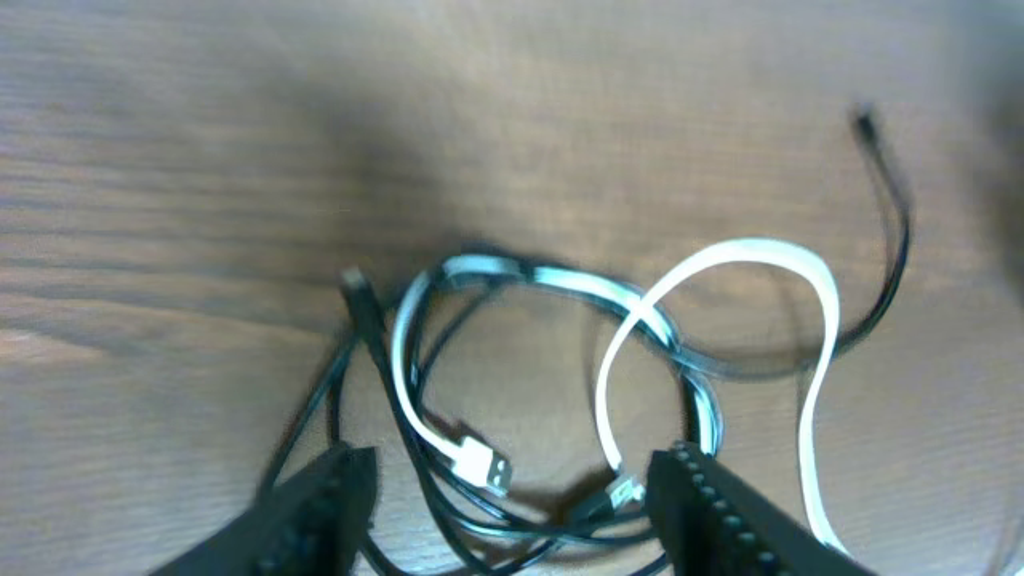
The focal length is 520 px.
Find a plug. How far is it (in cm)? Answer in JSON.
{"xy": [482, 466], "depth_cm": 20.9}
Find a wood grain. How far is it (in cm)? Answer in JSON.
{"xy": [253, 144], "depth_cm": 21.8}
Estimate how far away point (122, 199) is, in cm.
19.9
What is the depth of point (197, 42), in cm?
22.3
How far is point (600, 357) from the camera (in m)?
0.239
